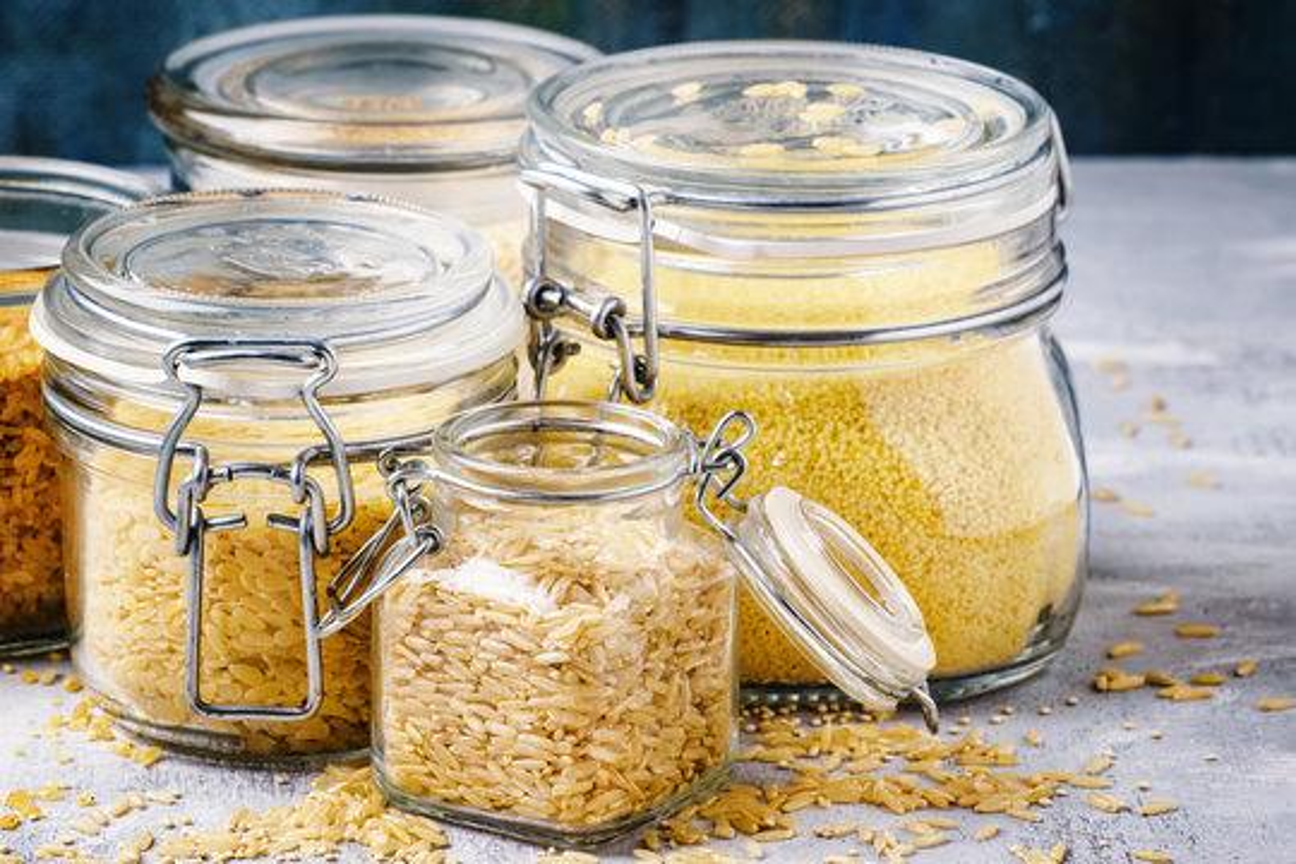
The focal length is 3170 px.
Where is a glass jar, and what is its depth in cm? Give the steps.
Location: (834, 308)
Opposite edges: (627, 54), (1074, 615)
Span in the image = sqrt((1074 - 627)^2 + (615 - 54)^2) = 717 px
Physical span ≈ 13.1 cm
Distance = focal length * physical span / span in the image = 3170 * 13.1 / 717 = 57.9 cm
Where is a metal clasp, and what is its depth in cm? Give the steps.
Location: (294, 478)
Opposite edges: (250, 339), (255, 718)
Span in the image = sqrt((255 - 250)^2 + (718 - 339)^2) = 379 px
Physical span ≈ 6.4 cm
Distance = focal length * physical span / span in the image = 3170 * 6.4 / 379 = 53.5 cm
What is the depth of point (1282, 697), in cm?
60.3
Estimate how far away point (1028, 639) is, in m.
0.601
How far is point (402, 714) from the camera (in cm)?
54.1
